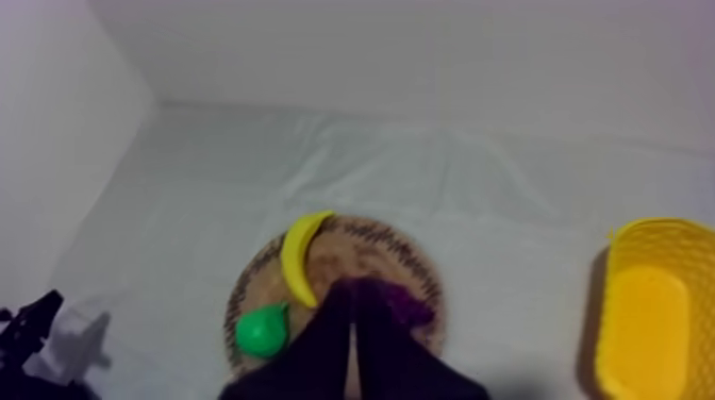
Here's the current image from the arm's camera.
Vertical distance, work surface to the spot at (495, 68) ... 109 mm
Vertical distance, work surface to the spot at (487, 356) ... 0 mm
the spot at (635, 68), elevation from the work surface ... 139 mm
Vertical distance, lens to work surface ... 499 mm
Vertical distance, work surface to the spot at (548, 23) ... 193 mm
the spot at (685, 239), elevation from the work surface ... 76 mm
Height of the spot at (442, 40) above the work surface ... 153 mm
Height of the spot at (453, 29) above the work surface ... 174 mm
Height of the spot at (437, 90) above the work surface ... 57 mm
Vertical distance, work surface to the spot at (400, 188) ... 0 mm
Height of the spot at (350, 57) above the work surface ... 119 mm
